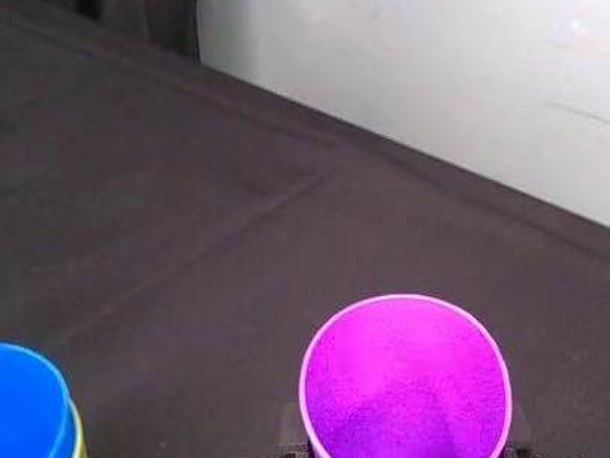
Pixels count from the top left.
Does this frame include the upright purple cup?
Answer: Yes.
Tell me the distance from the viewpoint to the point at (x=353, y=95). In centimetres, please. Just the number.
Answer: 83.1
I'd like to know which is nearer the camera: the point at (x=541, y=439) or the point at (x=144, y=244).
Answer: point at (x=541, y=439)
